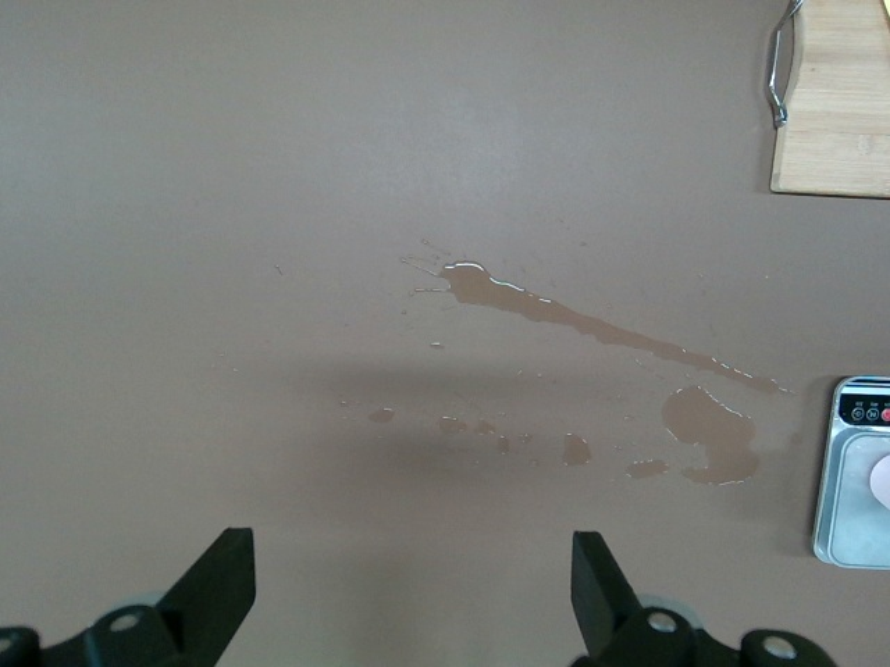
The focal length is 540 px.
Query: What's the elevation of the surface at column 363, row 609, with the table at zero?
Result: approximately 0.0 centimetres
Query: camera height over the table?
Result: approximately 54.9 centimetres
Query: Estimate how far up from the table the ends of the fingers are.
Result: approximately 39.7 centimetres
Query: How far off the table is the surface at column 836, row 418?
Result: approximately 1.6 centimetres
